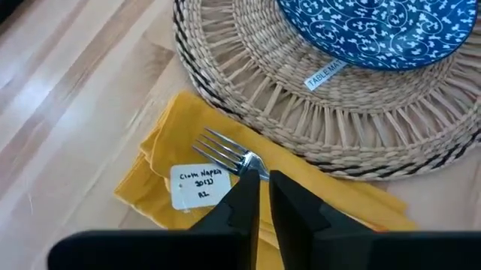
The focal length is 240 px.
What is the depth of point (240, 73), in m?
0.241
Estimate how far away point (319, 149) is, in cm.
21.9
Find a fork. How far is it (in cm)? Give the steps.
Location: (226, 157)
Endpoints: (226, 169), (240, 145)
Size in pixels = √((240 - 226)² + (169 - 145)²) = 28 px
Physical size ≈ 2.3 cm
Distance = focal length × physical size / size in pixels = 240 × 2.3 / 28 = 19.7 cm
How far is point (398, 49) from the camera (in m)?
0.239
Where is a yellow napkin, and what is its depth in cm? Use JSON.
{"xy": [167, 146], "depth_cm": 19.4}
